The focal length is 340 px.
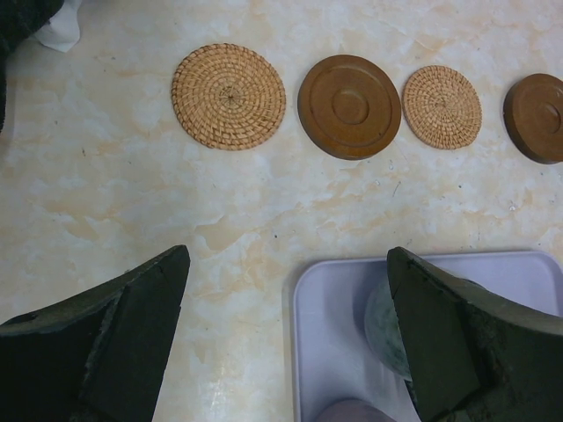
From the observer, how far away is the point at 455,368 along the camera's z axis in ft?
0.293

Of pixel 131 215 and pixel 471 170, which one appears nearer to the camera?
pixel 131 215

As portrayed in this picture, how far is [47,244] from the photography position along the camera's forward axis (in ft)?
0.901

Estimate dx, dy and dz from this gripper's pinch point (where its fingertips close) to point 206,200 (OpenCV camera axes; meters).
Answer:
(-0.072, -0.030, 0.159)

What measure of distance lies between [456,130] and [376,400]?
289 mm

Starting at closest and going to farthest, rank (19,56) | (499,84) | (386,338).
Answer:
(386,338) → (19,56) → (499,84)

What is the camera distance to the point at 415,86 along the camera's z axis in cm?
37.1

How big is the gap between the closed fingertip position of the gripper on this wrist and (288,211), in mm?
176

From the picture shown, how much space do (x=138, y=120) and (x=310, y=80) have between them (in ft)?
0.544

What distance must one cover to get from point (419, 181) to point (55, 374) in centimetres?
35.3

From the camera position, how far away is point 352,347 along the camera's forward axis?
1.036ft

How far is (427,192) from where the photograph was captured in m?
0.360

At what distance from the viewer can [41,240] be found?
0.274m

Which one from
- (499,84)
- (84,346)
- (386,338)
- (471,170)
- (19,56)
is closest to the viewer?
(84,346)

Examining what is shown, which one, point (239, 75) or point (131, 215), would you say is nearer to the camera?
point (131, 215)

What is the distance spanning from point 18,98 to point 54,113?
30 mm

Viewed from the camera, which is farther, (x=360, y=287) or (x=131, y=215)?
(x=360, y=287)

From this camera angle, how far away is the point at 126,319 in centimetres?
9.4

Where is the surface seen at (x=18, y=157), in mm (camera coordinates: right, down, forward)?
(-220, -44, 279)

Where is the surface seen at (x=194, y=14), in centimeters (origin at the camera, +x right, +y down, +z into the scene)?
(-8.9, -19.2, 33.1)

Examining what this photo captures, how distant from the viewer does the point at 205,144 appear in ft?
1.027

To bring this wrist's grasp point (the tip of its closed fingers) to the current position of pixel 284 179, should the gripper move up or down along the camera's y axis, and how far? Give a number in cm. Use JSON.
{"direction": "up", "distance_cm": 4.9}

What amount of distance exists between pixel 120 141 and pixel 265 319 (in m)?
0.202

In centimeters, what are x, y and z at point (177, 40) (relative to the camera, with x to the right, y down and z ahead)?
(-10.3, -16.3, 32.3)

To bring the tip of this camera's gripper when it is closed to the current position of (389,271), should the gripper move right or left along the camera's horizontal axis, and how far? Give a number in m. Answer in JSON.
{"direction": "right", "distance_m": 0.043}

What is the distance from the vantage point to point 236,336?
298mm

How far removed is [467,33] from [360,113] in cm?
18.8
